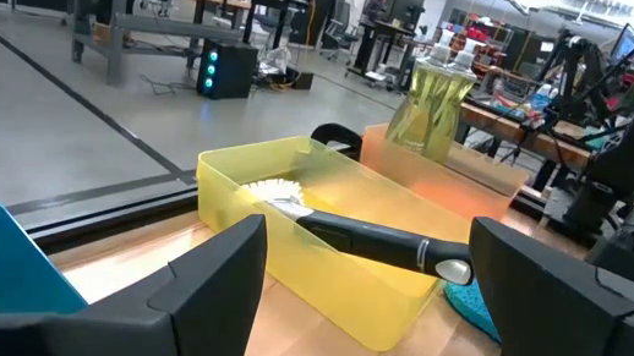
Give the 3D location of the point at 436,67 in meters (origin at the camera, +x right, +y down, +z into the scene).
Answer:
(0.183, -0.169, 0.593)

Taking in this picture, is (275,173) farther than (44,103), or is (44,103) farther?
(44,103)

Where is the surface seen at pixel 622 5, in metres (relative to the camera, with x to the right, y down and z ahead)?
(3.125, -1.765, 3.795)

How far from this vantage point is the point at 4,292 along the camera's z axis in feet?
0.875

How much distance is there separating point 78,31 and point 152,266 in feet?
12.121

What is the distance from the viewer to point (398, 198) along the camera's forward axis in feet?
1.544

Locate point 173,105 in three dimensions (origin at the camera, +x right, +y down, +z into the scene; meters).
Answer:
(-1.092, -0.552, 3.076)

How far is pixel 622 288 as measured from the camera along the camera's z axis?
0.065 metres

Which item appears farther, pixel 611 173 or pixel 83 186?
pixel 83 186

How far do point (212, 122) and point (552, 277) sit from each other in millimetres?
3045

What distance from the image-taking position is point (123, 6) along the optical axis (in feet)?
9.694

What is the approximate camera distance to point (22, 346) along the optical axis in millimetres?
37

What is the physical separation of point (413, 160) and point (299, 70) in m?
4.092

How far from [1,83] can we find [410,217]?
121.55 inches

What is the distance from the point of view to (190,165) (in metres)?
2.295

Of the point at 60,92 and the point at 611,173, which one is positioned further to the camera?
the point at 60,92

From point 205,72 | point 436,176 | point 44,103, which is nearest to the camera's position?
point 436,176

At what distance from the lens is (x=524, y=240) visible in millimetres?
87

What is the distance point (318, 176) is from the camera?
52.7cm

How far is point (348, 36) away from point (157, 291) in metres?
4.981

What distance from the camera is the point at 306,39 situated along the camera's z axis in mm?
4742

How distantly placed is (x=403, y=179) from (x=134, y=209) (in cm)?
39.1

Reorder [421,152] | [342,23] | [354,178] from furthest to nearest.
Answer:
[342,23], [421,152], [354,178]
